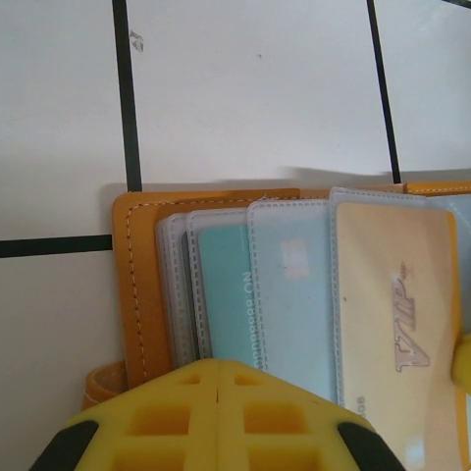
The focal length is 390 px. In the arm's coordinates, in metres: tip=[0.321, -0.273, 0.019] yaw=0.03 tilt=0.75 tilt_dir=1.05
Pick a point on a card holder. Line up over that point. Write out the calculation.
Card holder: at (141, 294)
Spot straight below the gripper: (197, 370)
Offset right in the image ≈ -0.017 m
Offset up in the image ≈ 0.021 m
Image right, in the arm's axes = (cos(yaw), sin(yaw)) = (cos(0.03), sin(0.03)) = (1.000, 0.030)
Image up, in the arm's axes = (-sin(yaw), cos(yaw)) = (-0.030, 1.000)
Move = offset right × image right + offset up × image up = -0.017 × (1.000, 0.030) + 0.021 × (-0.030, 1.000) = (-0.018, 0.020) m
New position = tip + move = (0.321, -0.273) + (-0.018, 0.020) = (0.303, -0.253) m
Length of the move = √((-0.018)² + 0.020²) = 0.027 m
Lined up before moving (within 0.02 m)? 0.027 ≥ 0.02, so no
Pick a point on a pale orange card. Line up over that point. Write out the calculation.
Pale orange card: at (395, 324)
Spot straight below the gripper: (197, 370)
Offset right in the image ≈ 0.059 m
Offset up in the image ≈ 0.012 m
Image right, in the arm's axes = (cos(yaw), sin(yaw)) = (cos(0.03), sin(0.03)) = (1.000, 0.030)
Image up, in the arm's axes = (-sin(yaw), cos(yaw)) = (-0.030, 1.000)
Move = offset right × image right + offset up × image up = 0.059 × (1.000, 0.030) + 0.012 × (-0.030, 1.000) = (0.059, 0.014) m
New position = tip + move = (0.321, -0.273) + (0.059, 0.014) = (0.380, -0.259) m
Length of the move = √(0.059² + 0.014²) = 0.061 m
Lined up before moving (within 0.02 m)? 0.061 ≥ 0.02, so no
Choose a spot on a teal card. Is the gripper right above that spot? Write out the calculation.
Teal card: at (224, 294)
Spot straight below the gripper: (197, 370)
Offset right in the image ≈ 0.002 m
Offset up in the image ≈ 0.020 m
Image right, in the arm's axes = (cos(yaw), sin(yaw)) = (cos(0.03), sin(0.03)) = (1.000, 0.030)
Image up, in the arm's axes = (-sin(yaw), cos(yaw)) = (-0.030, 1.000)
Move = offset right × image right + offset up × image up = 0.002 × (1.000, 0.030) + 0.020 × (-0.030, 1.000) = (0.001, 0.020) m
New position = tip + move = (0.321, -0.273) + (0.001, 0.020) = (0.322, -0.253) m
Length of the move = √(0.001² + 0.020²) = 0.02002 m
Lined up (within 0.02 m)? 0.02002 ≥ 0.02, so no
